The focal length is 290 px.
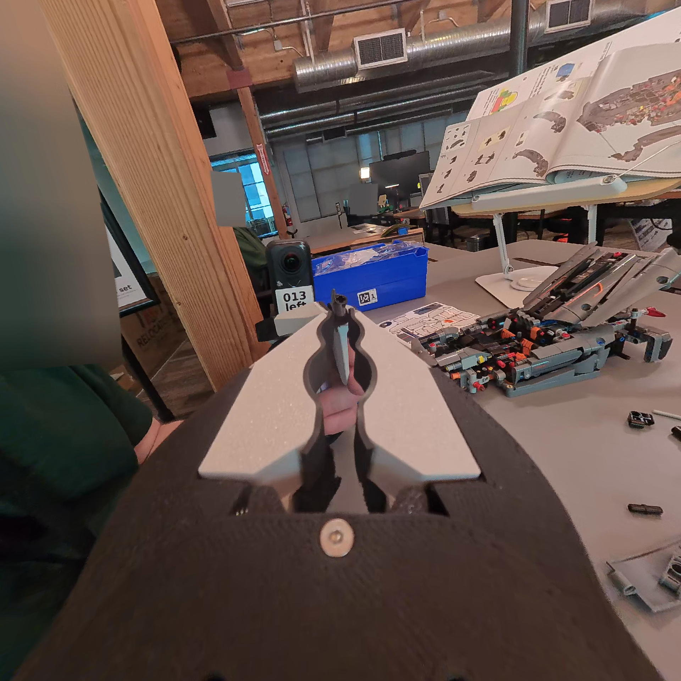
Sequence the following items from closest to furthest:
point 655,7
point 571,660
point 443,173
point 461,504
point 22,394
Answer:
1. point 571,660
2. point 461,504
3. point 22,394
4. point 443,173
5. point 655,7

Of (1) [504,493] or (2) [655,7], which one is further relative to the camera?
(2) [655,7]

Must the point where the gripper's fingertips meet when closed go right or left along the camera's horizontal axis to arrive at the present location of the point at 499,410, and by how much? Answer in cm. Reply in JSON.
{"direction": "right", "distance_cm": 16.4}

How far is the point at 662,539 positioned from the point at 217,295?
31.42 inches

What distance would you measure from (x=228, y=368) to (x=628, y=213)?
7.837 feet

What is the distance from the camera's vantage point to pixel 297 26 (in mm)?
4030

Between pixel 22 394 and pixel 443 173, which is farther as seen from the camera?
pixel 443 173

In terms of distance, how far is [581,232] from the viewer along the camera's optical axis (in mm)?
2241

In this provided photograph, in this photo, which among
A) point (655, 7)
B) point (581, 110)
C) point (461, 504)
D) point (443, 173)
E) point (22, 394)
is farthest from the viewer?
point (655, 7)

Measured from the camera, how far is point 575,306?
0.309 m

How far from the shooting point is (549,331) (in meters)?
0.319

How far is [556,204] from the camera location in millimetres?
446

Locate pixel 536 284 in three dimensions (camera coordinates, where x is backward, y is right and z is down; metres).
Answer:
(-0.540, 0.369, -0.105)

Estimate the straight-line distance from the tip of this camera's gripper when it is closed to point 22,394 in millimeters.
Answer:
270

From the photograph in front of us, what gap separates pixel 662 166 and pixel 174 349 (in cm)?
357.1

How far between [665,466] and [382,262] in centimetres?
46.9

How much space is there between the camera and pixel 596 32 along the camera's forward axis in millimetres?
4252

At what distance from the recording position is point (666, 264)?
276mm

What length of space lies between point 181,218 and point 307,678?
0.789 metres

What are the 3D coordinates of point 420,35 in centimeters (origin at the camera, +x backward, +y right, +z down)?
(-387.0, 108.8, -412.9)

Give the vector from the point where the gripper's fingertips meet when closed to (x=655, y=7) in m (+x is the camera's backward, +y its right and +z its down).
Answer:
(-3.951, 4.531, -4.766)

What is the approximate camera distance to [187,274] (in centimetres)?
70.7

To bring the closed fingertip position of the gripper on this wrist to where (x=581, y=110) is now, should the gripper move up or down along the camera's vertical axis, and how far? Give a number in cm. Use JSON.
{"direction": "up", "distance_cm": 32.6}

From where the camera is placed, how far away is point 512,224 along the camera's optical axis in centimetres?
111.6

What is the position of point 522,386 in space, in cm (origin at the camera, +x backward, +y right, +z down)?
(-30.3, 19.3, 4.9)

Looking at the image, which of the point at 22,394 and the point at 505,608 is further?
the point at 22,394

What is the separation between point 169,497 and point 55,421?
27.3 cm
